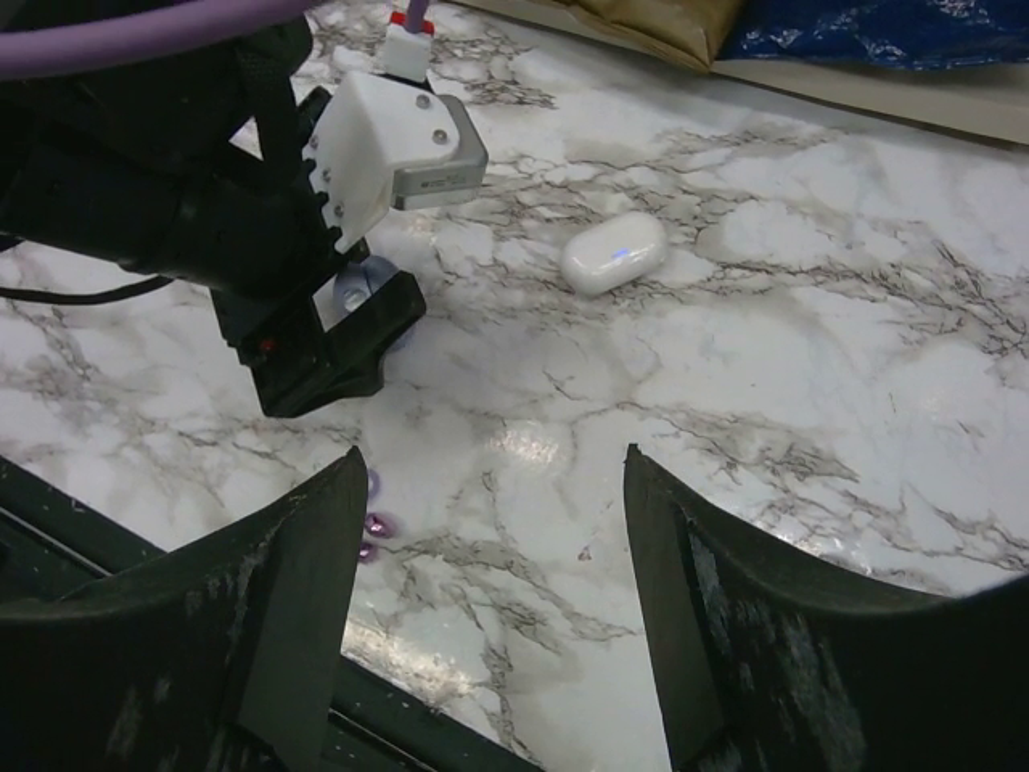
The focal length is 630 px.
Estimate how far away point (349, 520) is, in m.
0.14
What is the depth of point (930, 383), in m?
0.35
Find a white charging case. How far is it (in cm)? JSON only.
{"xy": [623, 248], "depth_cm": 37.5}
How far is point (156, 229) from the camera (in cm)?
22.7
